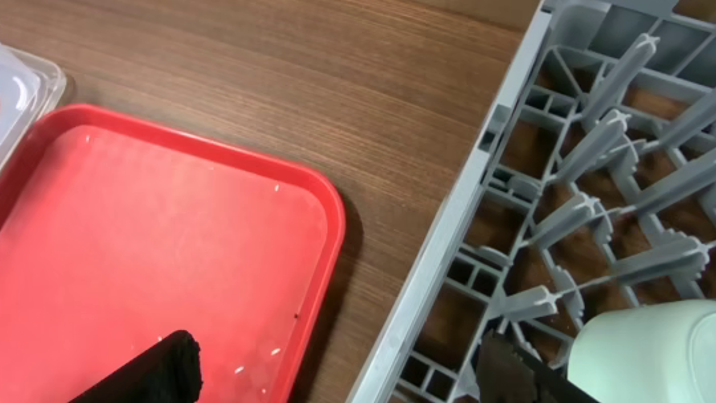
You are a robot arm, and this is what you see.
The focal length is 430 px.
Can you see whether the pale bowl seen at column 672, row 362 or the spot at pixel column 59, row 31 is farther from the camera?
The spot at pixel column 59, row 31 is further.
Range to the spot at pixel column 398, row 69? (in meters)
Approximately 0.365 m.
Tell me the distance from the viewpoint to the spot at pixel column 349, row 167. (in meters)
Its depth is about 0.340 m.
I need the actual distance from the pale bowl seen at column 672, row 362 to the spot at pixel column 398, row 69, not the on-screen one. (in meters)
About 0.272 m apart.
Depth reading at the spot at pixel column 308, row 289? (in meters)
I'd say 0.310 m.
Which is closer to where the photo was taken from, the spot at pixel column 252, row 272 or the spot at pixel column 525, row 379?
Going with the spot at pixel column 525, row 379.
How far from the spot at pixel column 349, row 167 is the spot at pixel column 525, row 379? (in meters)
approx 0.275 m
